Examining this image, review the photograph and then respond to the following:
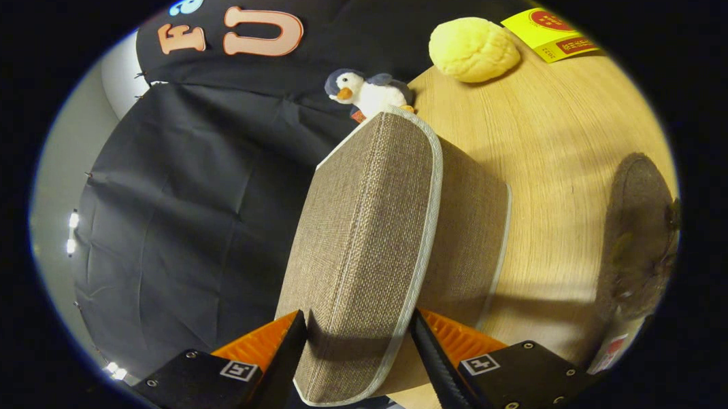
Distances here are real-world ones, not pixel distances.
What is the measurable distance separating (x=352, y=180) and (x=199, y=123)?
1.103 m

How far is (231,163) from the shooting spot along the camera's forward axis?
0.836 m

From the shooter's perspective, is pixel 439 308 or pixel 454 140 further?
pixel 454 140

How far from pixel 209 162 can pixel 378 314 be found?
1016mm

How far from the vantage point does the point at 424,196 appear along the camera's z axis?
0.135m

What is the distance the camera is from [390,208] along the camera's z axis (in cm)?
12.5

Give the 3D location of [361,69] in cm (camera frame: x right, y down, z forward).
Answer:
(-0.3, -55.8, 66.2)

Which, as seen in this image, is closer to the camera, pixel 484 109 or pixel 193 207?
pixel 484 109

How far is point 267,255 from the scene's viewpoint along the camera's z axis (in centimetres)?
81.1

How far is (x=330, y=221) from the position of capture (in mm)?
162

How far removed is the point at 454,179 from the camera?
166 millimetres

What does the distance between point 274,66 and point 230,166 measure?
20.64 inches

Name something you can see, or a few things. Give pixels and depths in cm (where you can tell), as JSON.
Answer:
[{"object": "wooden table", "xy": [547, 166]}, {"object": "yellow round plush", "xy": [473, 49]}, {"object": "yellow card", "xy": [551, 34]}, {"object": "small penguin plush", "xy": [365, 92], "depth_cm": 45.6}, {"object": "storage box", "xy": [384, 242], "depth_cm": 12.1}]

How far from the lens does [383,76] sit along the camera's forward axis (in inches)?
16.28

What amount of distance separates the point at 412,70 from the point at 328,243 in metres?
0.726

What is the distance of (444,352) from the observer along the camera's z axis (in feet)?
0.255

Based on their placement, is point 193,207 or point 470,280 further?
point 193,207

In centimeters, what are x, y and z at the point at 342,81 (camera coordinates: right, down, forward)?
(-4.5, -32.2, 43.4)
